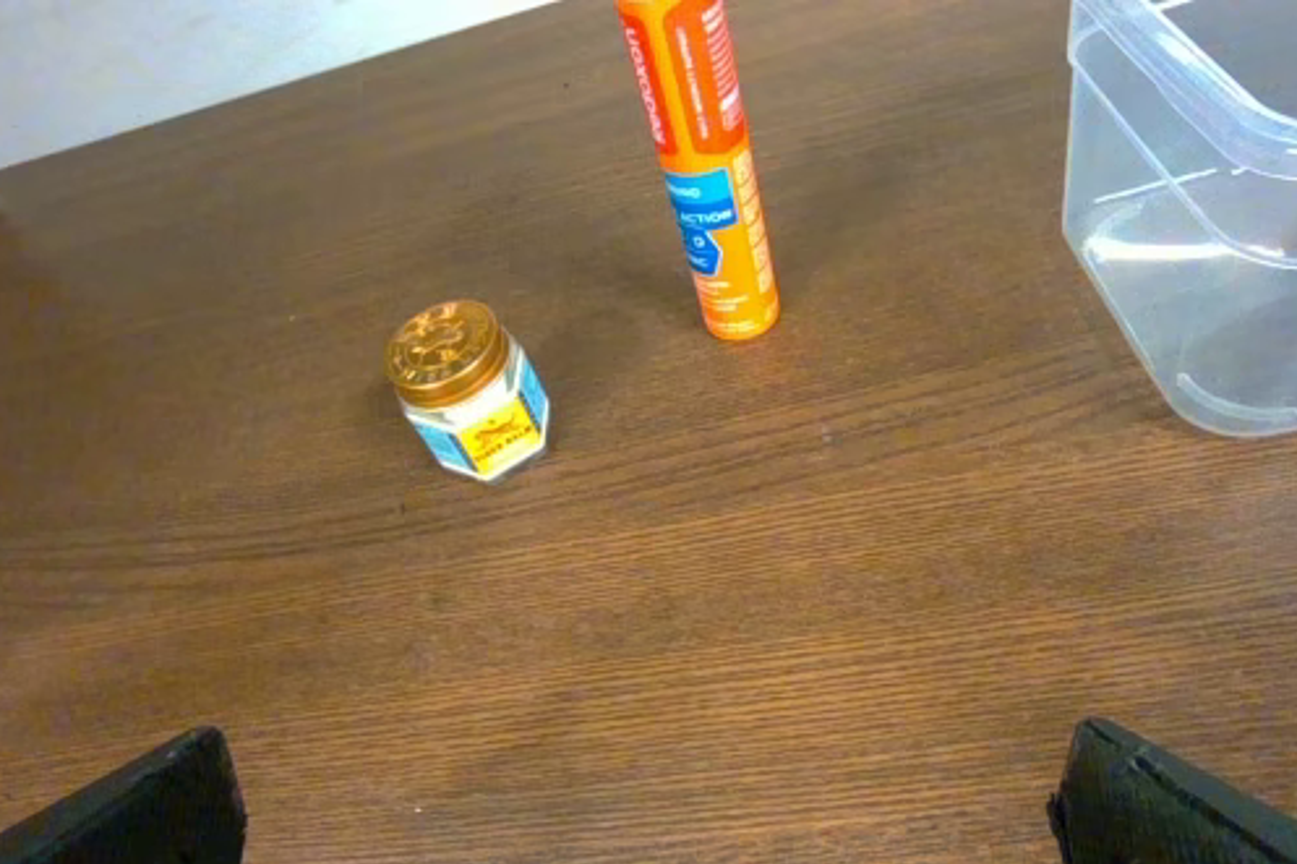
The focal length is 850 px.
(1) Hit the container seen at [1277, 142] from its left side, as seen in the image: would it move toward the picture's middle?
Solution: no
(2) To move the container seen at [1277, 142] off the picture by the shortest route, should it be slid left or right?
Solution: right
